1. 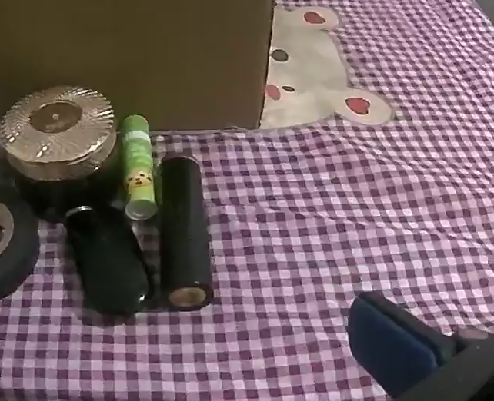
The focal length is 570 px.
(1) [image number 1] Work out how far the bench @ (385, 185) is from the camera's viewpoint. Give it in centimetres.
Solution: Roughly 29.3 centimetres
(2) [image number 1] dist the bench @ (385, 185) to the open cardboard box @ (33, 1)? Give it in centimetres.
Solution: Roughly 19.5 centimetres
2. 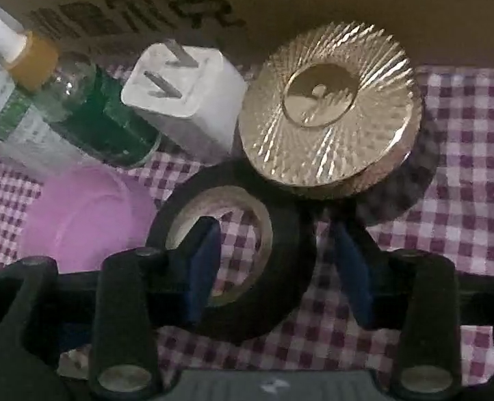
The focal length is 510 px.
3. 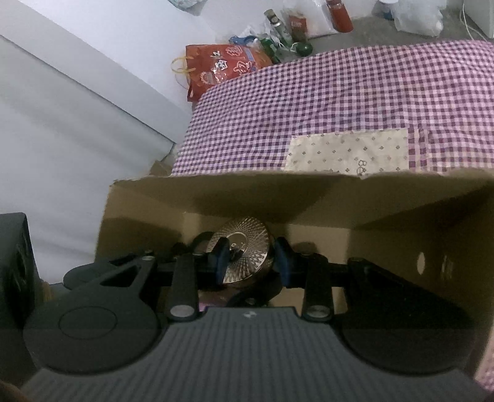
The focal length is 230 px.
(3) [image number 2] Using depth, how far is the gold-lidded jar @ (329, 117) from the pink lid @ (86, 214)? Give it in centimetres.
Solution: Roughly 12.9 centimetres
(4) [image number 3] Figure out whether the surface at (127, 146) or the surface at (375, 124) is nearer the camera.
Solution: The surface at (375, 124)
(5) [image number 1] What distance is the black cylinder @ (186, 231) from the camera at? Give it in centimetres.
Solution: Roughly 23.9 centimetres
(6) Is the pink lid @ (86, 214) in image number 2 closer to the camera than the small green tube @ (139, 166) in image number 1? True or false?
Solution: True
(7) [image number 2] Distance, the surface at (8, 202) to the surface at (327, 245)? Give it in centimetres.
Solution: Roughly 19.4 centimetres
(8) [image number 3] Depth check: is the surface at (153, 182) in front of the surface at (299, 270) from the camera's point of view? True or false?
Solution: False
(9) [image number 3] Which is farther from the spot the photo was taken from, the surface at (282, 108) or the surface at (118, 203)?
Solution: The surface at (282, 108)
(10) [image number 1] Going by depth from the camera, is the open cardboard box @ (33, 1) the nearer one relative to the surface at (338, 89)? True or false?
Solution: True
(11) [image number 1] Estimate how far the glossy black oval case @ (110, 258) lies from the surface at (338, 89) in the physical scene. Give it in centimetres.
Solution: Roughly 19.4 centimetres
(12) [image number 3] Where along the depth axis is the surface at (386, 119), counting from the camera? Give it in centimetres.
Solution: Roughly 21.0 centimetres
